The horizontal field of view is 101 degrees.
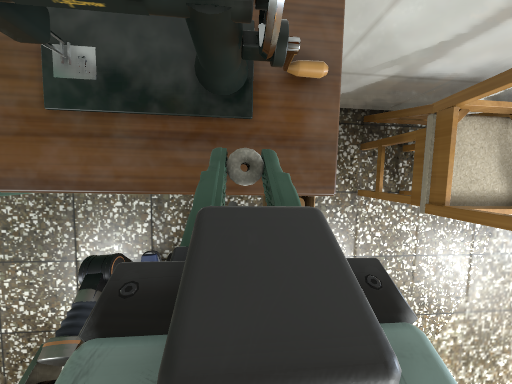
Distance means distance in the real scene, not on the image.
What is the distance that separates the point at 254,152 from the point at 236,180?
2.2 cm

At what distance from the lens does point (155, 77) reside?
382 millimetres

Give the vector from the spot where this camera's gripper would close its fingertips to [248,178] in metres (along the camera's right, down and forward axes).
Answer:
(0.004, 0.018, -0.024)

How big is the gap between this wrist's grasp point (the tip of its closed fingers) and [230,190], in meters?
0.258

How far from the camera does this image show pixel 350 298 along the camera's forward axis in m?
0.033

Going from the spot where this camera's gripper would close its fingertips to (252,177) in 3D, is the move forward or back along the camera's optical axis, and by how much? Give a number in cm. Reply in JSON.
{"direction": "back", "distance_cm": 2.4}

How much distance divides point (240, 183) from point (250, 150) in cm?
2.3

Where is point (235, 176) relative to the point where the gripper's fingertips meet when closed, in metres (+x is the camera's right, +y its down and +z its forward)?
(-0.004, 0.016, -0.025)

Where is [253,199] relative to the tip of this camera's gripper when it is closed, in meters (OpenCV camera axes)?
(-0.005, 0.070, 1.046)

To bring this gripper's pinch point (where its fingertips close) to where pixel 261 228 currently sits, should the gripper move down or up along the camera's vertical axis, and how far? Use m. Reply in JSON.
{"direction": "down", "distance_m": 0.035}

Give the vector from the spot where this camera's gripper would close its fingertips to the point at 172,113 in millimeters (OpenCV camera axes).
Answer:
(-146, -119, 224)

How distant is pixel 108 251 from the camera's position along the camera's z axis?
1162mm

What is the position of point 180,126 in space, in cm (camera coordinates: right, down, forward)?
(-14.4, -12.5, 40.1)

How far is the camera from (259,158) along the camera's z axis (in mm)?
142

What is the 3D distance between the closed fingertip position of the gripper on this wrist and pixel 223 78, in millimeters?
256

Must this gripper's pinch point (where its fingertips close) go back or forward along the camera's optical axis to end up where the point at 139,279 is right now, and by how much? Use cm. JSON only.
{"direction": "back", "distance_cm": 11.0}

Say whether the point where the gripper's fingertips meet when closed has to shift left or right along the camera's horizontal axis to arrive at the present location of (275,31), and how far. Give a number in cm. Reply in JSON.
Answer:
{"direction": "right", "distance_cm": 2.9}

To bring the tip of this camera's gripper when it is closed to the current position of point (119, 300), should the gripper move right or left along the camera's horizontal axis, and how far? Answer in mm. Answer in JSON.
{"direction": "left", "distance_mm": 24}

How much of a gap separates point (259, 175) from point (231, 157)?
0.073ft

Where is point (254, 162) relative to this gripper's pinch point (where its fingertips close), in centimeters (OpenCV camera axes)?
(0.8, 0.7, -2.5)
